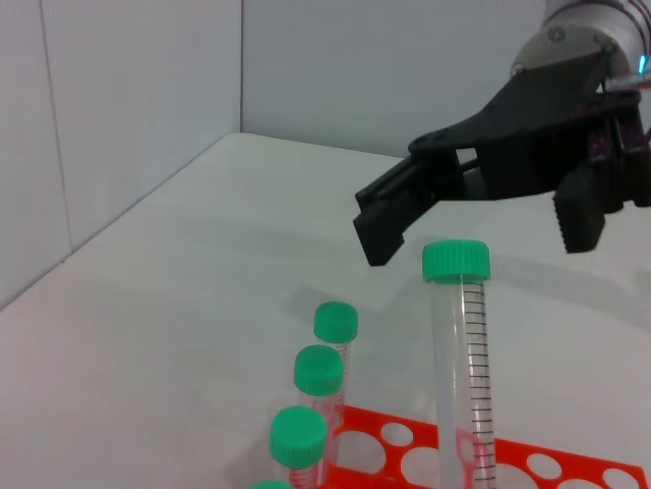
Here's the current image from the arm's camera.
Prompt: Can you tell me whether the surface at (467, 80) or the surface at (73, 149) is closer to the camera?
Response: the surface at (73, 149)

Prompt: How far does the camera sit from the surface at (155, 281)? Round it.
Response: 0.51 meters

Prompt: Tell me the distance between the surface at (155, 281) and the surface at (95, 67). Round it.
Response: 0.18 meters

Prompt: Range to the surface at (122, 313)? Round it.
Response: 0.47 meters

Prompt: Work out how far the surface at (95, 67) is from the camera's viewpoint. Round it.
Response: 0.50 meters

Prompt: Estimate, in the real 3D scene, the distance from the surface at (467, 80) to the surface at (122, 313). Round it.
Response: 0.49 meters

